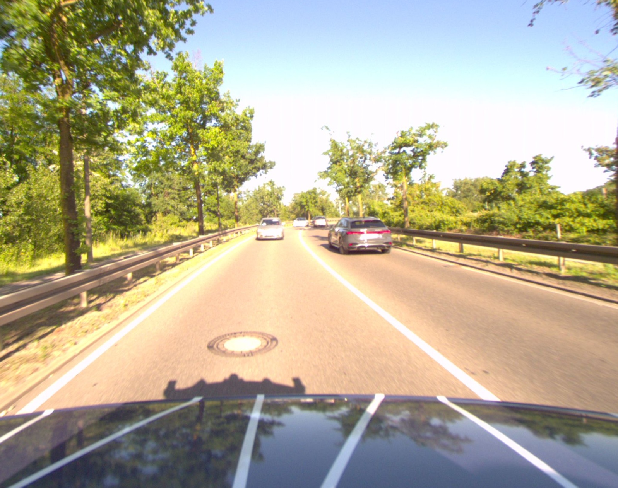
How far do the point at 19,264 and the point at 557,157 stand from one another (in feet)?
98.4

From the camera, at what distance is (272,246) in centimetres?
1858

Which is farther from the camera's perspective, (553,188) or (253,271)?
(553,188)

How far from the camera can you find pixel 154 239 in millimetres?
23561

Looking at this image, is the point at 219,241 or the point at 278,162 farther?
the point at 278,162

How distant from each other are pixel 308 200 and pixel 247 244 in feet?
188

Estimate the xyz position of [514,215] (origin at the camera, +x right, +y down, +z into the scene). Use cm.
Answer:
(816, -120, 1564)

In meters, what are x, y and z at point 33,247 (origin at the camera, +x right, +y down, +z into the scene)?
(-12.21, 0.18, 14.02)

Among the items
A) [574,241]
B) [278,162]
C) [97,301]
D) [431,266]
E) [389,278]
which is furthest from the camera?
[278,162]

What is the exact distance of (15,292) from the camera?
7956 mm

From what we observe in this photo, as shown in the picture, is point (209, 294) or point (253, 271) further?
point (253, 271)

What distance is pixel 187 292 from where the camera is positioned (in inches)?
306

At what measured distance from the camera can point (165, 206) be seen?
43014 millimetres

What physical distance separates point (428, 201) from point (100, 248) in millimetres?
27395

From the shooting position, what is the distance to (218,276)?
979cm

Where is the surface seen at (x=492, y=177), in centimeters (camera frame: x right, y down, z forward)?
(1296, -492, 2732)

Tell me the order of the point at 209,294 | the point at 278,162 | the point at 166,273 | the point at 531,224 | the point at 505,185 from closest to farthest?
the point at 209,294 < the point at 166,273 < the point at 531,224 < the point at 505,185 < the point at 278,162

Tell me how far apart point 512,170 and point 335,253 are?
58.5 feet

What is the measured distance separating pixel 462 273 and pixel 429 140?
10.1m

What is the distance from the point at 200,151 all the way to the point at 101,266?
8.22m

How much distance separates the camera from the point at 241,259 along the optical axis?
13.5m

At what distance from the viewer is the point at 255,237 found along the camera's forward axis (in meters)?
26.1

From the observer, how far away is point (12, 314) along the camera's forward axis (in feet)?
11.4
